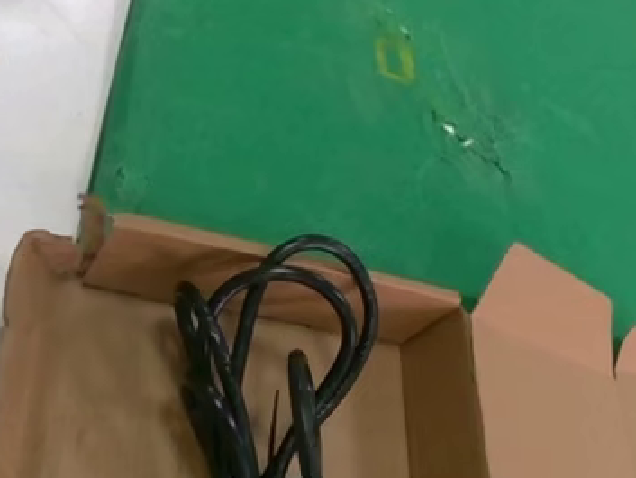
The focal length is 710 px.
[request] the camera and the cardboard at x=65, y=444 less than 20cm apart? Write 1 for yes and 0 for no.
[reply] 0
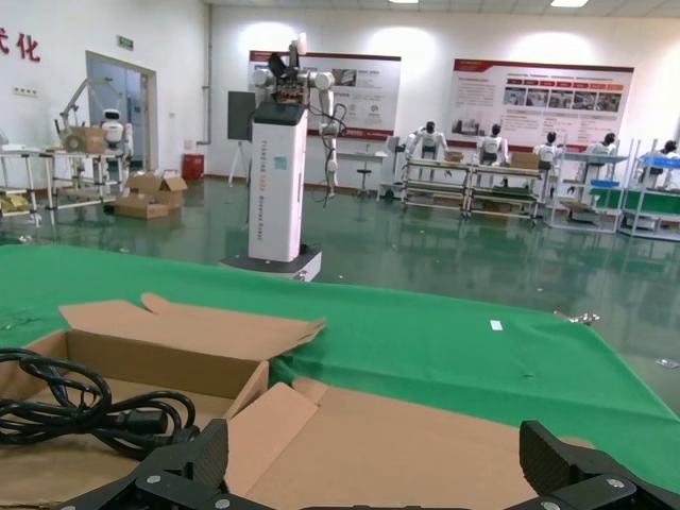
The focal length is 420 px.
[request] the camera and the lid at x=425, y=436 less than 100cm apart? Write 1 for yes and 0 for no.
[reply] 1
